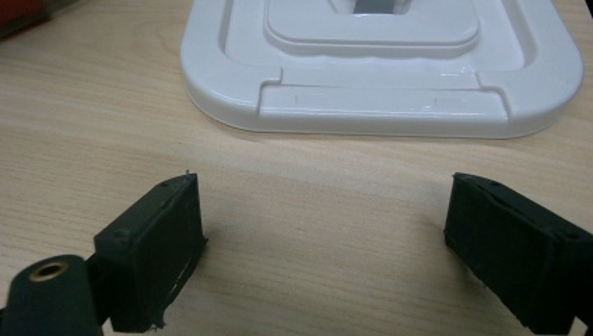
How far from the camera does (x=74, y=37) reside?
0.502 ft

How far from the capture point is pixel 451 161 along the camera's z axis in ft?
0.376

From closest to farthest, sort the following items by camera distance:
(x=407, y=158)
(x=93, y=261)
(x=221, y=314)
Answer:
(x=93, y=261) < (x=221, y=314) < (x=407, y=158)

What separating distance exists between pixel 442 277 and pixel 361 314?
2.8 cm

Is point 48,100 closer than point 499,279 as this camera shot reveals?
No

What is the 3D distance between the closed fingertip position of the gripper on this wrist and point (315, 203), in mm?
8

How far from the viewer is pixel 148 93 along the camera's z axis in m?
0.134

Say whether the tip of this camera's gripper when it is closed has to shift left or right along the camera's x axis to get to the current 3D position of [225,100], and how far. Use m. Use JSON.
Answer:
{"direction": "left", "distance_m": 0.035}

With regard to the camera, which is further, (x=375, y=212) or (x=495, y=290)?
(x=375, y=212)

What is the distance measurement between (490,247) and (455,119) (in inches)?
2.21

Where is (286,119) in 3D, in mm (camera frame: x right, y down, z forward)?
(-4, -18, 115)

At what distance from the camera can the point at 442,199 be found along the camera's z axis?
107 millimetres

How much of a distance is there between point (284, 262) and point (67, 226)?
7.6cm

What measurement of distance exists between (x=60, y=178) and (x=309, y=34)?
0.378 feet

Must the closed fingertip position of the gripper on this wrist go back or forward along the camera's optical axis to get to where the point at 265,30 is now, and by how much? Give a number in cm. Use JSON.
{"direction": "forward", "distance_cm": 2.6}

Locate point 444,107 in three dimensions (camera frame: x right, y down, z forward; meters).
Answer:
(0.055, -0.023, 0.113)

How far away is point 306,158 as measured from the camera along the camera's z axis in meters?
0.116

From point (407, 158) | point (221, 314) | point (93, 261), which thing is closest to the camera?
point (93, 261)

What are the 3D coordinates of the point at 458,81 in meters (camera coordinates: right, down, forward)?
(0.065, -0.034, 0.122)

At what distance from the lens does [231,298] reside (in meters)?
0.092

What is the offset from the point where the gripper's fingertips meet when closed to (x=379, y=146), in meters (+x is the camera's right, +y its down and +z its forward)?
(0.024, -0.015, 0.006)

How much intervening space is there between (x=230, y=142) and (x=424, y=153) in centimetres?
7.6

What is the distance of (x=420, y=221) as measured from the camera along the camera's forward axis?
4.07 inches

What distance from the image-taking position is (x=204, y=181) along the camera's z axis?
112 millimetres

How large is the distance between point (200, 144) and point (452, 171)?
97mm

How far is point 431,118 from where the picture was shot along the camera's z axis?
0.369ft

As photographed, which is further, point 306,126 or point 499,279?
point 306,126
